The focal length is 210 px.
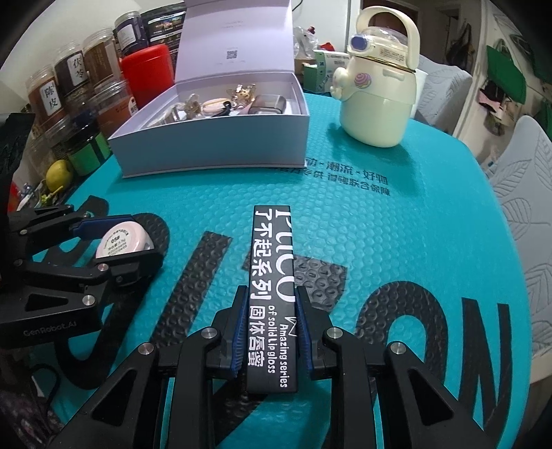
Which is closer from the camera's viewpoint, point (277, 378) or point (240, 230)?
point (277, 378)

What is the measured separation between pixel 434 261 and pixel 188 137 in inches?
9.83

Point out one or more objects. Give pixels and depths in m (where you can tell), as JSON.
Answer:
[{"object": "compact", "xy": [122, 243], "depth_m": 0.125}, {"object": "red canister", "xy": [148, 75], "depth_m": 0.241}, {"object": "lemon", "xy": [58, 174]}, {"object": "long black lip gloss box", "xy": [273, 269], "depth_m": 0.117}, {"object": "cream cartoon water bottle", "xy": [376, 89]}]

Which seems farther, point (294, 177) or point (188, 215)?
point (294, 177)

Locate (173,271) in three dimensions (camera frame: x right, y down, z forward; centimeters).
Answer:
(-7.1, 2.6, 14.0)

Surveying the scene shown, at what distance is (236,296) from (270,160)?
0.14m

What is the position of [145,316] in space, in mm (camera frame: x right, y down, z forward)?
(-86, 55, 119)

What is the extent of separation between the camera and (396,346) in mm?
64

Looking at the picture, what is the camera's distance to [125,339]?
0.354 ft

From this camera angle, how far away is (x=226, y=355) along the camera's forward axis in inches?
2.68

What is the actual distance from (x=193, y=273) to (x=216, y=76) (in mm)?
346

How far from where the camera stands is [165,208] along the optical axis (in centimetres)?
17.6

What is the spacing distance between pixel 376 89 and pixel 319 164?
114mm

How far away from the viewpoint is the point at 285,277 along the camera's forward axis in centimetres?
11.4

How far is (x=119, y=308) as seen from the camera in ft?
0.40

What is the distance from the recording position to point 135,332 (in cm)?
11.1

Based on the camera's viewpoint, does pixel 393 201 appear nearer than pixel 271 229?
No

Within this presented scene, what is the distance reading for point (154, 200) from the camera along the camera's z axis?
0.18m
